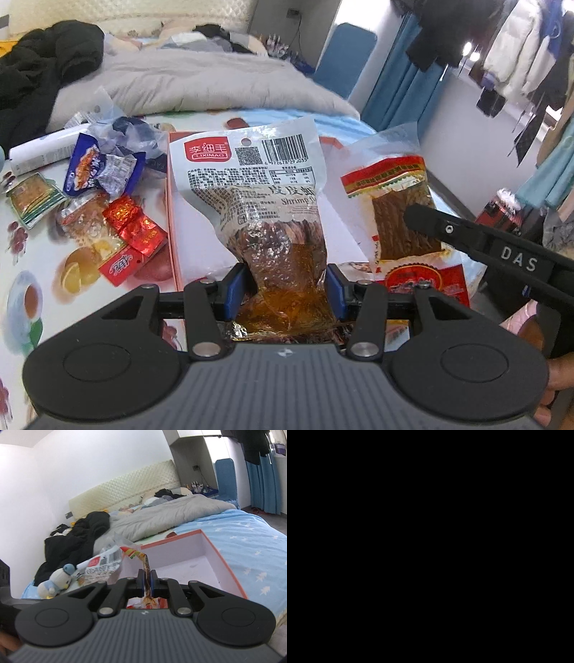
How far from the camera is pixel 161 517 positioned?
0.841 meters

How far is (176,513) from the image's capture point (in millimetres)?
817

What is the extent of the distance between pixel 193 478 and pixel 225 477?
63.0 cm

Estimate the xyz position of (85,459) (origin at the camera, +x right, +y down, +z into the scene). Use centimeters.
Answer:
(-97.8, -131.9, 168.4)

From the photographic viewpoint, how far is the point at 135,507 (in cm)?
179.0

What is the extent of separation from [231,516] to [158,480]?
4.737ft

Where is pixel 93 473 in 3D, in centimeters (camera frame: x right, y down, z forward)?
(-83.4, -106.1, 180.0)

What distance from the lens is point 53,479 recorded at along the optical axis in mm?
1742

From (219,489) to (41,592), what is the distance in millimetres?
2073

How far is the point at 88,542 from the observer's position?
836 mm

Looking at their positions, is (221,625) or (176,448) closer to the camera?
(221,625)

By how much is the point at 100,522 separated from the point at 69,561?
0.333 meters

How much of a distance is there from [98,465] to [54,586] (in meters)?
1.898

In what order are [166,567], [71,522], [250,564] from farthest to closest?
[71,522], [166,567], [250,564]

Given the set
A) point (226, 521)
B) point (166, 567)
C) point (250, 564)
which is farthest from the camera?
point (226, 521)

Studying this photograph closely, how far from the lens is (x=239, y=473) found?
4.767 feet

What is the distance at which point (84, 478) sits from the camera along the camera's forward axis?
71.40 inches

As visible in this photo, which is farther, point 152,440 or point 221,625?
point 152,440

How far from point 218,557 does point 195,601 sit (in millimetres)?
275

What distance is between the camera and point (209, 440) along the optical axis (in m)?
1.237

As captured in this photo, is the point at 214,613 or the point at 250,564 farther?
the point at 250,564

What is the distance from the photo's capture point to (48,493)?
182.7 cm

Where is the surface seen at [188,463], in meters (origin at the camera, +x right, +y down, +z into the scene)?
(0.656, -1.204, 1.746)
